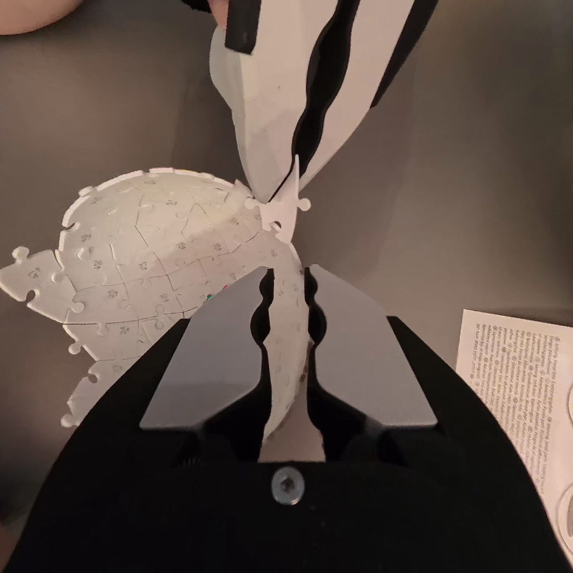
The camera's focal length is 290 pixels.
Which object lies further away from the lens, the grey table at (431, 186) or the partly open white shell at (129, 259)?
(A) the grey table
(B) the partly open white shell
A

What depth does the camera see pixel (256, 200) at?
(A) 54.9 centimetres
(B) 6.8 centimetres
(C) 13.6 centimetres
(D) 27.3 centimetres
C

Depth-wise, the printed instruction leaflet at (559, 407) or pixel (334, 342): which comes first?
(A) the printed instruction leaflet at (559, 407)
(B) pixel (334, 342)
B

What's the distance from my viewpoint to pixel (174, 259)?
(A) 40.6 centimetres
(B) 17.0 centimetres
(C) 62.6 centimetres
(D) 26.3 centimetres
B

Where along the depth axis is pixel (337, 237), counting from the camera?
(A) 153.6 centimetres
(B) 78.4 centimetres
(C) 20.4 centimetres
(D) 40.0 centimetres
C

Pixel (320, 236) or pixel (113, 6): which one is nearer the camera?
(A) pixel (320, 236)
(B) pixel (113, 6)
A

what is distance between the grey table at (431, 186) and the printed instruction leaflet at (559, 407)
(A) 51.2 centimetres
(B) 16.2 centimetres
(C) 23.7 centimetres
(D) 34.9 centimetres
B

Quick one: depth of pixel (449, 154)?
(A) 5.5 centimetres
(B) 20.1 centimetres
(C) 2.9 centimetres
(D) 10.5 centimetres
B

